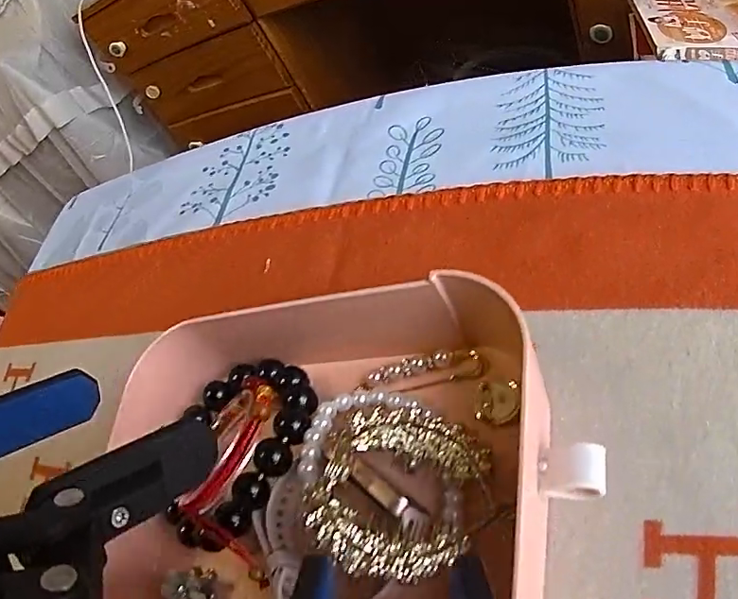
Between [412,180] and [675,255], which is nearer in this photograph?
[675,255]

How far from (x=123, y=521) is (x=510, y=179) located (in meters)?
0.24

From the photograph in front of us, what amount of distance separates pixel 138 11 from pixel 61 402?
97.6cm

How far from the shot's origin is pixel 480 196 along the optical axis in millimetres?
286

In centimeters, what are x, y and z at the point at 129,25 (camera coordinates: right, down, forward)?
(-43.8, -53.1, 93.0)

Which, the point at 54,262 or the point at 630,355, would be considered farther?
the point at 54,262

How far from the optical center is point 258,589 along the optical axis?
0.21 m

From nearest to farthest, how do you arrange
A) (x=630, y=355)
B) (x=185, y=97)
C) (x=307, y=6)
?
(x=630, y=355)
(x=307, y=6)
(x=185, y=97)

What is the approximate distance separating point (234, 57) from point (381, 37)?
0.33 metres

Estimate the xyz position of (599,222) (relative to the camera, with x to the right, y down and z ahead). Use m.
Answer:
(0.104, -0.039, 0.250)

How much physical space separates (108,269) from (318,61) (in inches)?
30.92

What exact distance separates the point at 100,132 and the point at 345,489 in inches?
46.67

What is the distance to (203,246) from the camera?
36.0 centimetres

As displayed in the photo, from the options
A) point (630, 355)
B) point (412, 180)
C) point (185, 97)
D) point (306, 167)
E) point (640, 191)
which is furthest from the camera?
point (185, 97)

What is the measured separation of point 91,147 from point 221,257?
979 millimetres

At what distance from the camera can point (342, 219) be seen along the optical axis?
31.7cm

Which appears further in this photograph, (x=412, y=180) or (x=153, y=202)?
(x=153, y=202)

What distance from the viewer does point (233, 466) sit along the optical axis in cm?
20.8

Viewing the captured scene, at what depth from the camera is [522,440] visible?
15.5 centimetres

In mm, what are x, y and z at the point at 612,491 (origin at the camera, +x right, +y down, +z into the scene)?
(86, 64, 181)

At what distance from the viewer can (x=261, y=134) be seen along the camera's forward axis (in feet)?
1.38

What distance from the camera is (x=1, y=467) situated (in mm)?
336

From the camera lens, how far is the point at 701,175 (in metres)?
0.24
